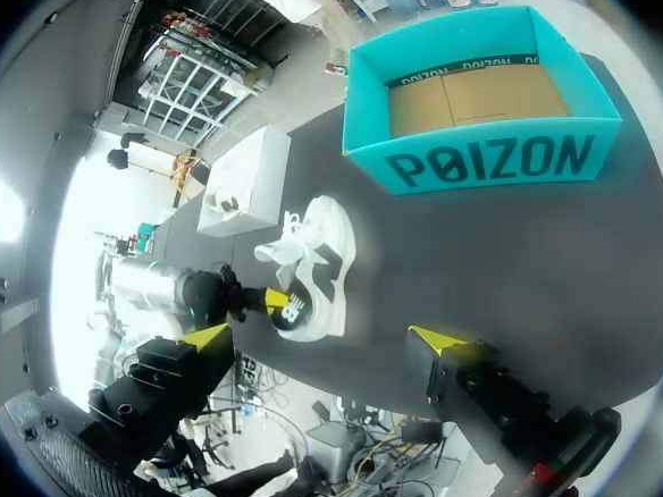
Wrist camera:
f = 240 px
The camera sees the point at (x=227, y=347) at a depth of 10.5 centimeters.
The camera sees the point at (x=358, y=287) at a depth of 44.8 centimeters.
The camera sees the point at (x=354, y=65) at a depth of 36.1 centimeters.
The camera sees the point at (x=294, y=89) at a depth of 230.8 centimeters.
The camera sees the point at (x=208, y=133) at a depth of 397.3 centimeters.
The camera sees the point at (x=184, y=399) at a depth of 6.1 centimeters.
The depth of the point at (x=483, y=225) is 32.1 centimeters.
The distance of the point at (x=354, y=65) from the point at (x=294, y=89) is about 249.5 centimeters.
